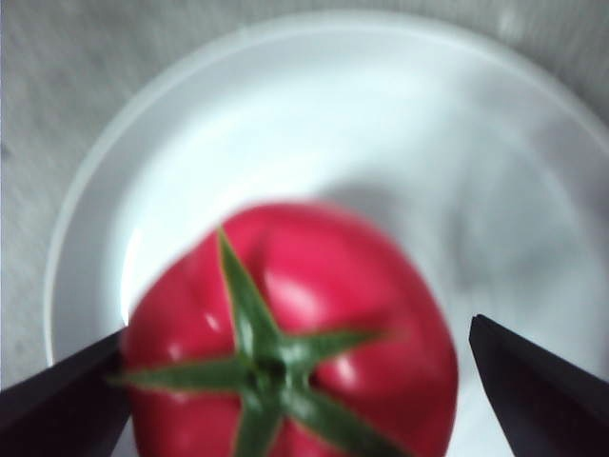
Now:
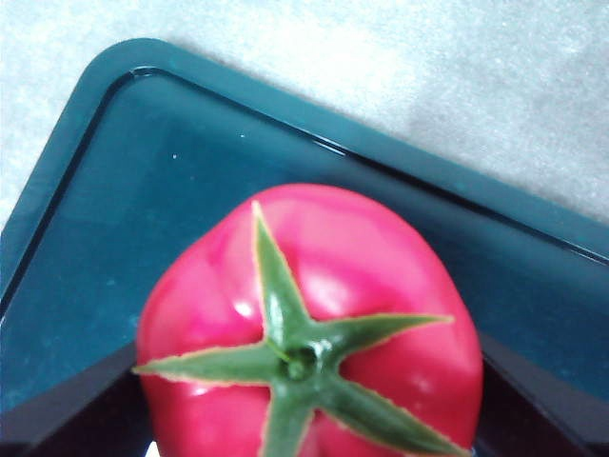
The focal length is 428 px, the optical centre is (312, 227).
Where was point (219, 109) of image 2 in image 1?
out of view
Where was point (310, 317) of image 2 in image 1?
moved
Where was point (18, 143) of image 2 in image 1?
out of view
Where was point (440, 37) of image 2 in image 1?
out of view
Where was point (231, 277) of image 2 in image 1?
moved
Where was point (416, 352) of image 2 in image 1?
moved
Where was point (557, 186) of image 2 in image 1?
out of view
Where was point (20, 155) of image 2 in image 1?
out of view
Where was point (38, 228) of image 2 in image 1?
out of view
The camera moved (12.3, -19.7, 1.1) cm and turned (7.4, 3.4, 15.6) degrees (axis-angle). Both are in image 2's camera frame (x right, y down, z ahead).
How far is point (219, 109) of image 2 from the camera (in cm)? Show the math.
Match in image 1: out of view, so can't triangulate
Depth ≈ 14.5 cm
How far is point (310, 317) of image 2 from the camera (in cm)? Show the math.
Match in image 1: it moved, so can't triangulate
Depth ≈ 7.2 cm
